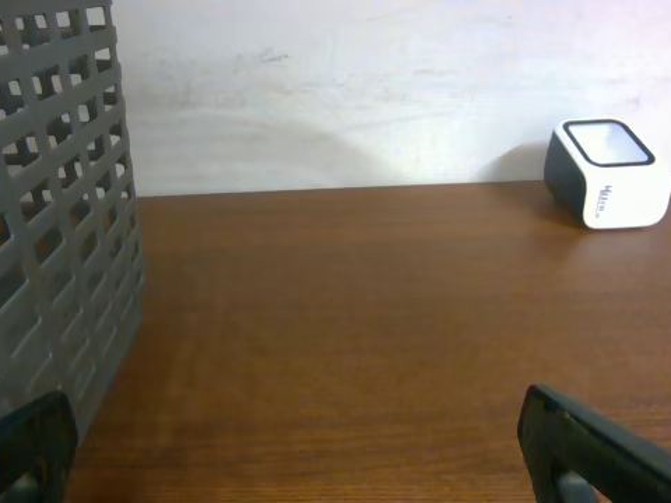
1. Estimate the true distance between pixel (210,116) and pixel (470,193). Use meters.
0.350 metres
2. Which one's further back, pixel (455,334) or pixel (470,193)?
pixel (470,193)
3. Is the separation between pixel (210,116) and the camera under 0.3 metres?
no
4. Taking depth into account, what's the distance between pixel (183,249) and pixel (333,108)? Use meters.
0.259 metres
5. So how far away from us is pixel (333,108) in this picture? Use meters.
0.578 metres
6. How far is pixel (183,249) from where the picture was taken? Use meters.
0.485 metres
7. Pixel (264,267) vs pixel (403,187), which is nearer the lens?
pixel (264,267)
